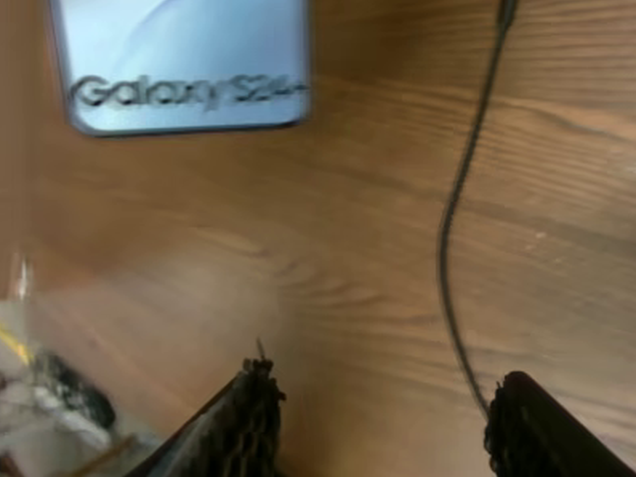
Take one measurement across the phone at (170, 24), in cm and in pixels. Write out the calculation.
True size: about 7.4 cm
Endpoints: (54, 29), (308, 19)
Size in pixels = sqrt((308 - 54)^2 + (29 - 19)^2) = 254 px
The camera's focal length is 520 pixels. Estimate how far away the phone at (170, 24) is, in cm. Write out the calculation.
Depth = focal length * true size / size in pixels = 520 * 7.4 / 254 = 15.1 cm
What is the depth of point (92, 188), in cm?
63.0
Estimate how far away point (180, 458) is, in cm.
6.2
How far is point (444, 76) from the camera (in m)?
0.37
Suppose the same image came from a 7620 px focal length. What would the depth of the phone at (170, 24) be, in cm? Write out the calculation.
Depth = focal length * true size / size in pixels = 7620 * 7.4 / 254 = 222.0 cm
